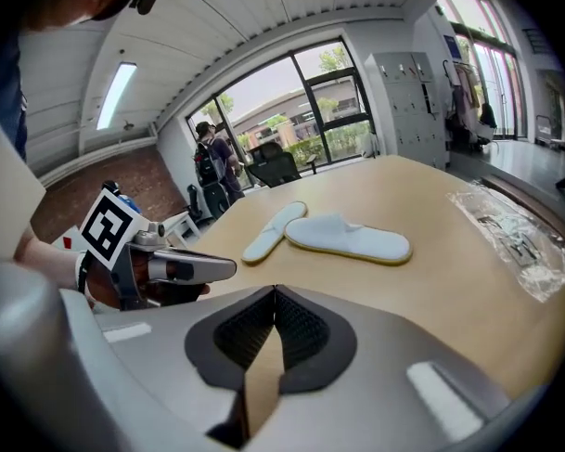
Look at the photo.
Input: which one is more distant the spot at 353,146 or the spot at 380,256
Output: The spot at 353,146.
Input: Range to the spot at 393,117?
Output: 1.21m.
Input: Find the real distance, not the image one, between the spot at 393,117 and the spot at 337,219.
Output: 2.08m.
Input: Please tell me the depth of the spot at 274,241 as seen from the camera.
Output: 0.35m.
